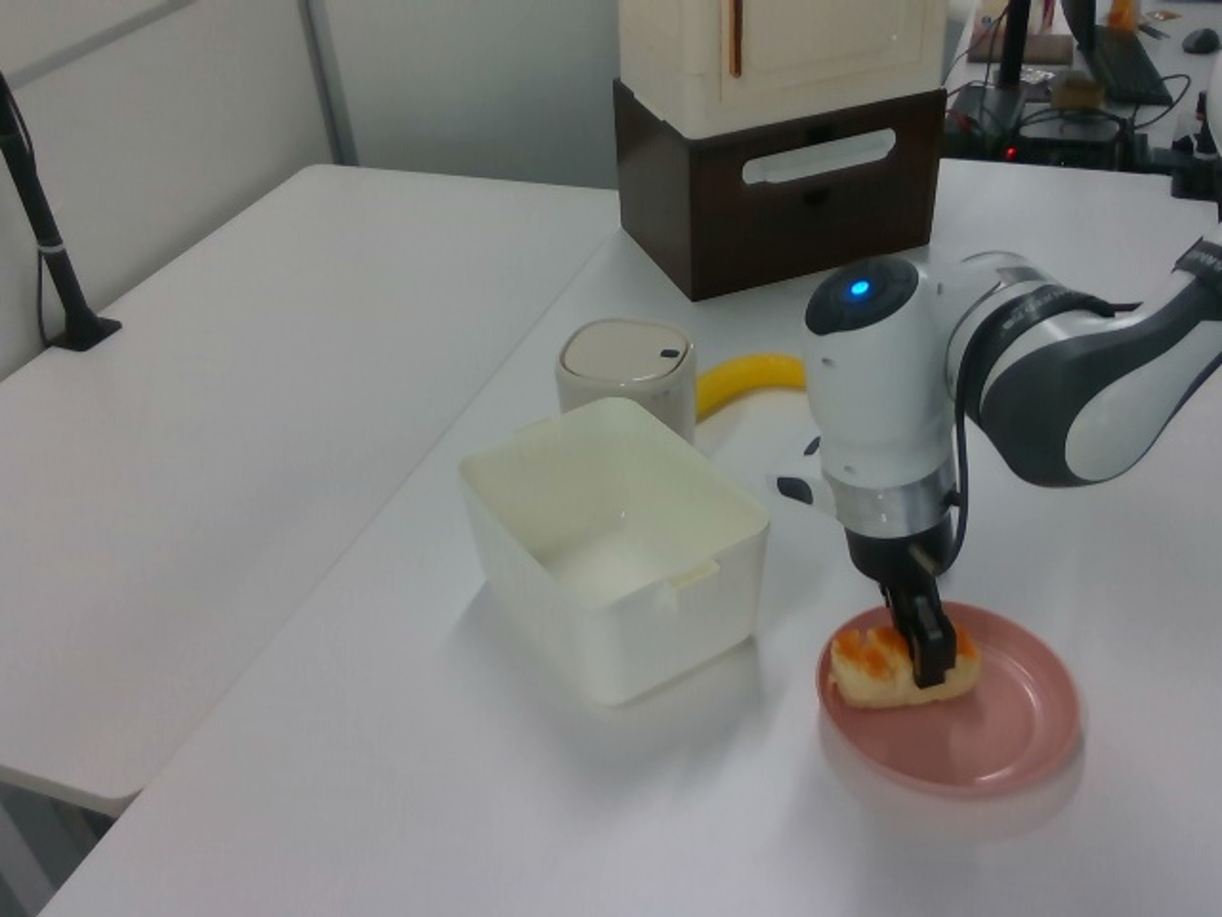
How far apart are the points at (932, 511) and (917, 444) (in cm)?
5.9
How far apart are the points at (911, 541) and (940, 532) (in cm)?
2.1
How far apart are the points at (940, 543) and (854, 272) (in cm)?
21.0
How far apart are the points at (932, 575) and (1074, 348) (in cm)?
22.1
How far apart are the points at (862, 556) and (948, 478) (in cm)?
8.9
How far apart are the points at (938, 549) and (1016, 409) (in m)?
0.169
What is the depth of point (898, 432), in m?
0.723
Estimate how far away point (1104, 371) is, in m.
0.643
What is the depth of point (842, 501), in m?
0.784
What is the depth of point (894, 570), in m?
0.812
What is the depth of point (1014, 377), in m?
0.670
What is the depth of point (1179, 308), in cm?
64.5
